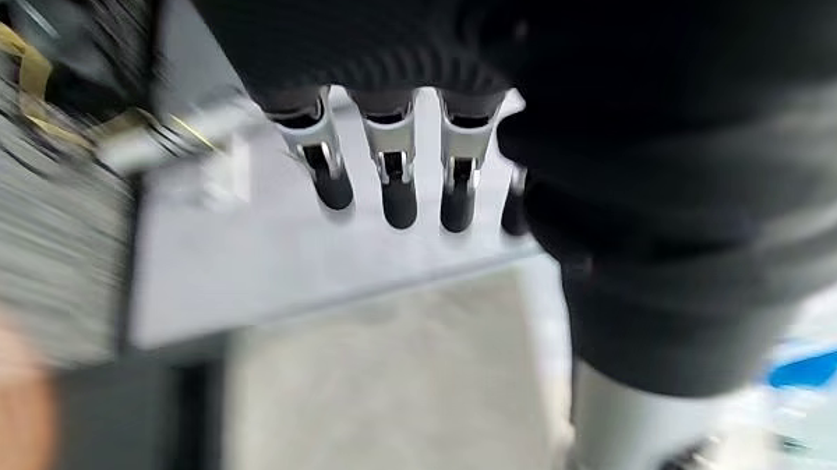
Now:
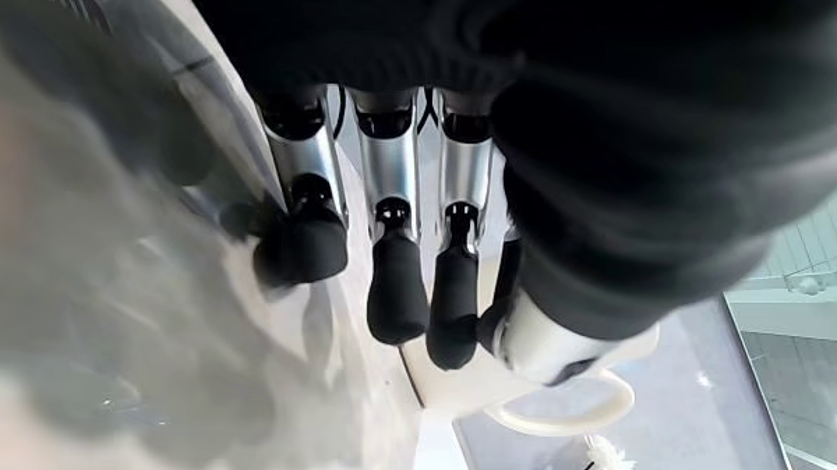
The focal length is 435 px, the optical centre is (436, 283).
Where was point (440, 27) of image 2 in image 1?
on the gripper
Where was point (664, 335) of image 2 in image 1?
out of view
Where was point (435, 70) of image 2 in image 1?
on the gripper
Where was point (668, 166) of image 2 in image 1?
on the gripper
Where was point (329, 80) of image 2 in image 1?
on the gripper
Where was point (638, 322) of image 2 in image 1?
on the gripper
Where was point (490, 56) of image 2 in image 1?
on the gripper
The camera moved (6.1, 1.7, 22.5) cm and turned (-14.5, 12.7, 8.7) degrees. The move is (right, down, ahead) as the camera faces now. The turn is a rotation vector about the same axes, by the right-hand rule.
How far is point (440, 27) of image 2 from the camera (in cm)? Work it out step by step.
Same point in image 1: it moves with the camera, so can't triangulate
Depth ≈ 5.6 cm
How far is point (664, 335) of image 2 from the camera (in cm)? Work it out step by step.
Same point in image 1: out of view, so can't triangulate
Depth ≈ 48.9 cm
